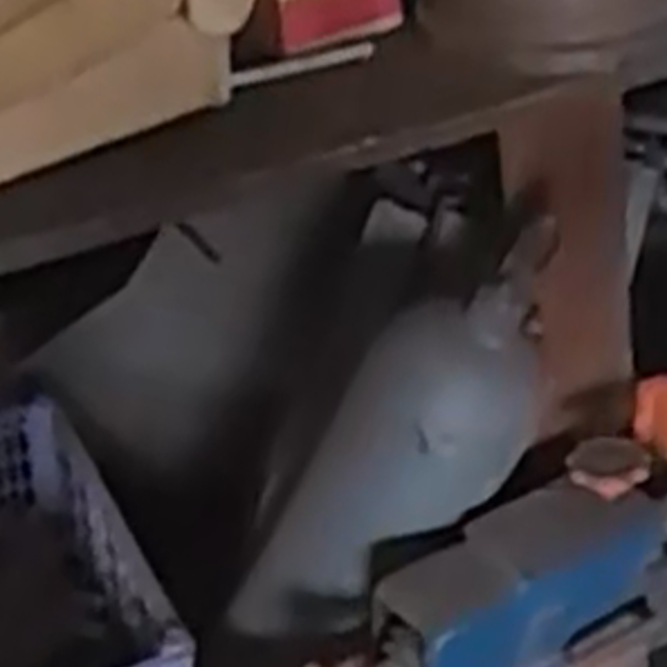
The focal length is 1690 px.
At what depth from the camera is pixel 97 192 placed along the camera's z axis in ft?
3.852

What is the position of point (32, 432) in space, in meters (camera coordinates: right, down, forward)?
(-0.321, 0.107, 1.837)

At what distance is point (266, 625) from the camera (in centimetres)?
151.0

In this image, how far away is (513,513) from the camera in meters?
1.347

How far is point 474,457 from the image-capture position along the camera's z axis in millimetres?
1321

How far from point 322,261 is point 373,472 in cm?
34.4

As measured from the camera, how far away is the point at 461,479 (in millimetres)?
1337

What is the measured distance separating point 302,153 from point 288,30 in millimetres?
194

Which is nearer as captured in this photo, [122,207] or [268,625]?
[122,207]

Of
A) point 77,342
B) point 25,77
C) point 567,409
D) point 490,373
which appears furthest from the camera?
point 77,342

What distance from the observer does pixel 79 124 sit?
1169 millimetres

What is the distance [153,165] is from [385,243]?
453 millimetres

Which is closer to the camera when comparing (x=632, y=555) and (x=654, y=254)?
(x=632, y=555)

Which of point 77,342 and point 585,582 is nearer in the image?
point 585,582

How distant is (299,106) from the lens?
1.234m

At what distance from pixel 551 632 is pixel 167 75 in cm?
52.5

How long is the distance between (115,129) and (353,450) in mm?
353

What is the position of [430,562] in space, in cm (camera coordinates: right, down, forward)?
(7.6, 18.1, 132.9)

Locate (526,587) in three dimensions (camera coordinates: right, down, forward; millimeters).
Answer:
(148, 194, 1278)

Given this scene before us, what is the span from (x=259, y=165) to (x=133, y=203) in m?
0.091

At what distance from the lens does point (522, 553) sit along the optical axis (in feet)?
4.296

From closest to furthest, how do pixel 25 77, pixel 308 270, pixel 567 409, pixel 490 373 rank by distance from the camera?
pixel 25 77, pixel 490 373, pixel 567 409, pixel 308 270

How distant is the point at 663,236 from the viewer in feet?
5.657
